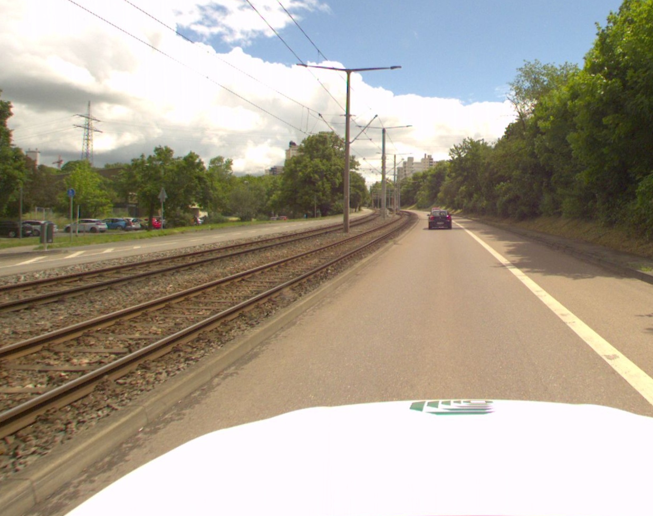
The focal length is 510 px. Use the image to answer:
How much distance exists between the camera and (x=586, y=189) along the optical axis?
2130cm

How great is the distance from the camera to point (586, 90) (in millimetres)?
14318

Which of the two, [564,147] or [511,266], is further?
[564,147]

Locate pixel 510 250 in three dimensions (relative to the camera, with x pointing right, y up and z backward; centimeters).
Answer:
(678, 23, -1779)

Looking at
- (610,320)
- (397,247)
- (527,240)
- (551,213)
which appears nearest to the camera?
(610,320)

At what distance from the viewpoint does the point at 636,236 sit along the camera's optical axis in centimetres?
1502

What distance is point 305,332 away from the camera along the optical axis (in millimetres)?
6766

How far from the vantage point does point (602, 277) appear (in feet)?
33.3

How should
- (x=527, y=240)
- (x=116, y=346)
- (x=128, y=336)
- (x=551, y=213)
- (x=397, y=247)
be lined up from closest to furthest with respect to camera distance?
(x=116, y=346)
(x=128, y=336)
(x=397, y=247)
(x=527, y=240)
(x=551, y=213)

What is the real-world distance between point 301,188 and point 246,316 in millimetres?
70762

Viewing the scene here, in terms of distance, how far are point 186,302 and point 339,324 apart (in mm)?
3750

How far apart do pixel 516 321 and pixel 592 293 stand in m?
2.75

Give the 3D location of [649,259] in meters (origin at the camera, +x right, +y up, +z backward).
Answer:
(8.25, -0.12, -11.66)

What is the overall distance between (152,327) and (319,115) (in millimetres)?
25433

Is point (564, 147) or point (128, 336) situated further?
point (564, 147)

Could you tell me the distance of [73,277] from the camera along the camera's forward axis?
13253mm

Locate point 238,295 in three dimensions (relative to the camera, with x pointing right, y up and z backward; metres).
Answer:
(-1.53, -0.67, -10.62)

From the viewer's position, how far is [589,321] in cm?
623

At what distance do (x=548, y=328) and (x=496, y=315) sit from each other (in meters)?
1.05

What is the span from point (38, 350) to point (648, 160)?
17779 millimetres

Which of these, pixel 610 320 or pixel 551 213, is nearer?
pixel 610 320

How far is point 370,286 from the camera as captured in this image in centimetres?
1041

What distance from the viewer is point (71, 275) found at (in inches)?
517
